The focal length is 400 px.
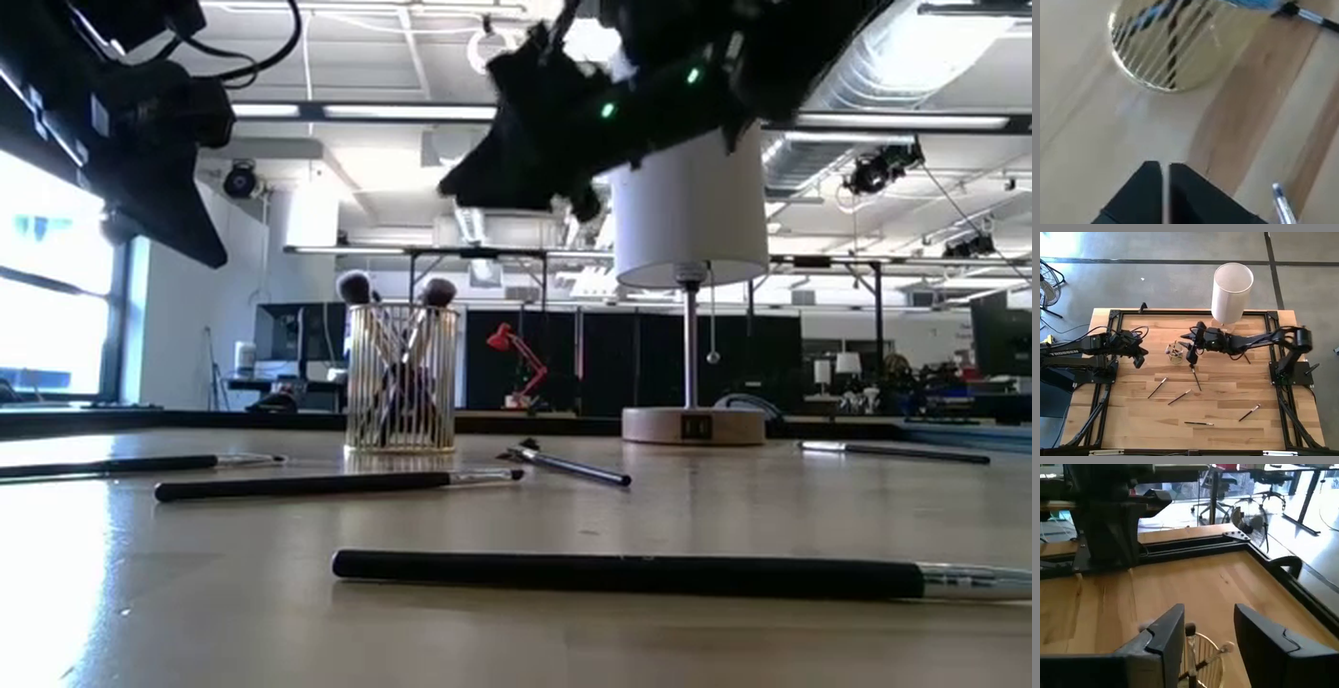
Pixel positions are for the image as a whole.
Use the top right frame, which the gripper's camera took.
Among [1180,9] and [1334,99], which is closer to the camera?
[1180,9]

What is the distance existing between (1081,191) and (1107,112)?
0.168ft

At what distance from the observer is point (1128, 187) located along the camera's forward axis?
86mm

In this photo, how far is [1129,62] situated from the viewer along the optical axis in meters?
0.25

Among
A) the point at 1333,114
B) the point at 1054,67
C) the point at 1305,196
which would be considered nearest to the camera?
the point at 1054,67

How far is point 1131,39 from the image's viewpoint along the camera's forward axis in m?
0.24

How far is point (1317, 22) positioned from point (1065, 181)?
0.745ft

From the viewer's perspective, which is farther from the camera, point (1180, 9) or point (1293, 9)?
point (1293, 9)

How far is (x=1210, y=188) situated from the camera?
0.09 m

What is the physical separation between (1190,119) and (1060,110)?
0.08m

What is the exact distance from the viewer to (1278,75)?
300 millimetres

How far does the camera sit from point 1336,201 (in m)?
0.28

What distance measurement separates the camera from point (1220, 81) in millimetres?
281

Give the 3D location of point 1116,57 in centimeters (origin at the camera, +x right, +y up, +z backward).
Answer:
(-4.8, 3.5, -25.7)

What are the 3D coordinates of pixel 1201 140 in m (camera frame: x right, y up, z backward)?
(0.007, -0.018, -0.260)

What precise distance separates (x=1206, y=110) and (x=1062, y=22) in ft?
0.36

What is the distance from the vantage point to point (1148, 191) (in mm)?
85
